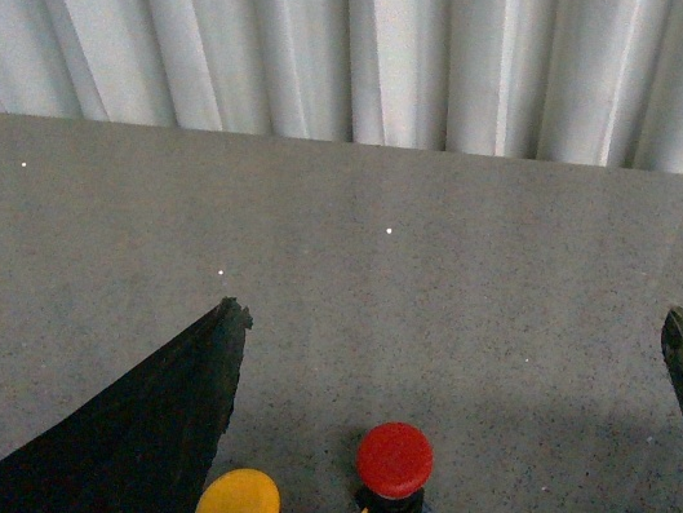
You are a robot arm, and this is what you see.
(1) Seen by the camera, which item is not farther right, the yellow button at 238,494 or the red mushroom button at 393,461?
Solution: the yellow button
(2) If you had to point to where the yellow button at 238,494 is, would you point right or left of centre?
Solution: left
